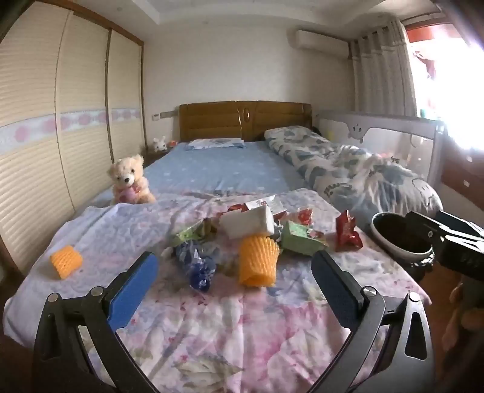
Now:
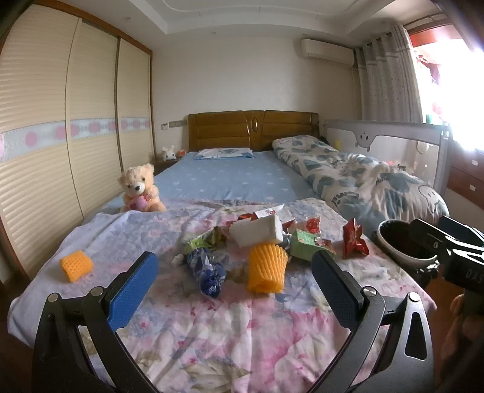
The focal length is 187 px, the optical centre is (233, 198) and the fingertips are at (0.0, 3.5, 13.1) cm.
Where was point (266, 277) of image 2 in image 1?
[257, 270]
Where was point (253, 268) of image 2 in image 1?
[244, 261]
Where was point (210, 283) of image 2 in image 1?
[199, 277]
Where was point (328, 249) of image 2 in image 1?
[321, 241]
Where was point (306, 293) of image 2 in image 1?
[298, 287]
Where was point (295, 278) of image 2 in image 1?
[287, 271]
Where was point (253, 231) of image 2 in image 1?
[243, 222]
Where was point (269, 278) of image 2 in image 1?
[260, 271]
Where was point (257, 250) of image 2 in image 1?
[248, 242]
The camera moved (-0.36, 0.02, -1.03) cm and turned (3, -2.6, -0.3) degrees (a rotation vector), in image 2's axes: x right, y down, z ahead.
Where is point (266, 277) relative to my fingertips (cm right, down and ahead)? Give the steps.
In image 1: (257, 270)
Lens distortion: small
Corrected for the turn = (257, 270) rotated by (-3, 2.6, 0.3) degrees = (266, 282)
Parallax in y = 282 - 277 = 5 px, too small to triangulate
Depth by eye ≈ 24.8 cm
Right of the camera ≈ 4.7 cm
Down from the camera ≈ 11.2 cm
Offset = (right, down, depth) - fingertips = (4.7, 11.2, 24.8) - (0.0, 3.5, 13.1) = (4.7, 7.7, 11.7) cm
Between the fingers? no
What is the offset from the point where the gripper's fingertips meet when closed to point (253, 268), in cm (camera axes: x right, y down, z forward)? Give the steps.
In image 1: (244, 261)
Lens distortion: small
Corrected for the turn = (244, 261) rotated by (-3, 2.6, 0.3) degrees = (252, 272)
Parallax in y = 272 - 268 = 4 px, too small to triangulate
Depth by eye ≈ 27.2 cm
Right of the camera ≈ 3.1 cm
Down from the camera ≈ 10.8 cm
Offset = (right, down, depth) - fingertips = (3.1, 10.8, 27.2) - (0.0, 3.5, 13.1) = (3.1, 7.3, 14.1) cm
Between the fingers? no
